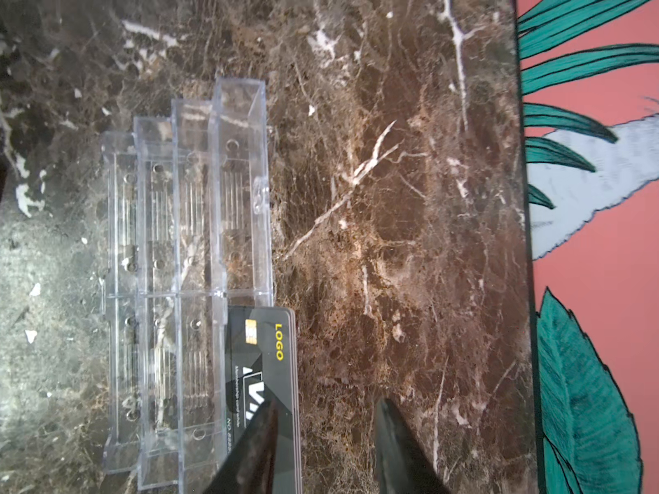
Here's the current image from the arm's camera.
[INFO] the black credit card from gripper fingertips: 5.2 cm
